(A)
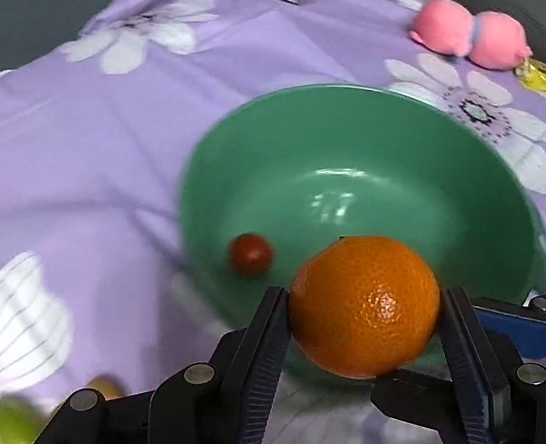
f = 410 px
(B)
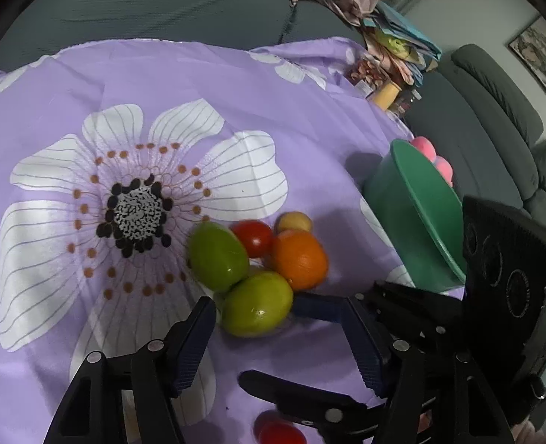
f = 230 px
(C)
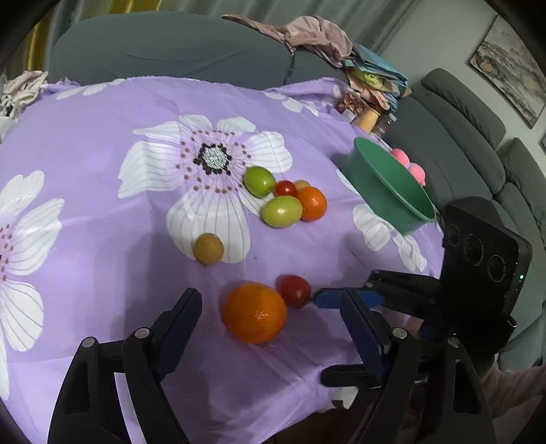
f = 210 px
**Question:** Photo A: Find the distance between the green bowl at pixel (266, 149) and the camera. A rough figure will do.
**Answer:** approx. 285 millimetres

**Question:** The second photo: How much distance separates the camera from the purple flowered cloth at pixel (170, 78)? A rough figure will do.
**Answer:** approx. 218 millimetres

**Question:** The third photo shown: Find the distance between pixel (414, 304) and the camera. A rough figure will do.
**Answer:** approx. 137 millimetres

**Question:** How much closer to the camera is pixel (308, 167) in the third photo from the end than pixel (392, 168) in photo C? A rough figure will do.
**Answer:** 87 millimetres

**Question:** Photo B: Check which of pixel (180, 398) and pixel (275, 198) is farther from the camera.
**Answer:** pixel (275, 198)

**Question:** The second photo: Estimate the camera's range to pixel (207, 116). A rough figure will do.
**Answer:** approx. 181 millimetres

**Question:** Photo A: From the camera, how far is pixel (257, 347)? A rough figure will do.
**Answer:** approx. 93 millimetres

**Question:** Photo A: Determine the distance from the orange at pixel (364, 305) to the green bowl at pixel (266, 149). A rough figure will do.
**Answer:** approx. 200 millimetres

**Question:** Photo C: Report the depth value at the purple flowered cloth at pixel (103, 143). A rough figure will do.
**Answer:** approx. 190 millimetres

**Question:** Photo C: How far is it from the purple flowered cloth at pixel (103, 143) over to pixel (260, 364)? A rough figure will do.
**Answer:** approx. 305 millimetres

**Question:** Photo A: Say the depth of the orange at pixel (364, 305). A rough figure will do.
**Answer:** approx. 101 millimetres

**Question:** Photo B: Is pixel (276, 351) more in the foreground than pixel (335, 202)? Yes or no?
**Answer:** yes

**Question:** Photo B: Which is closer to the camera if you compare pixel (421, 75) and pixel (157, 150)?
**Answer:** pixel (157, 150)

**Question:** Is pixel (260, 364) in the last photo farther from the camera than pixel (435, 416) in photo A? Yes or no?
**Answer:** yes

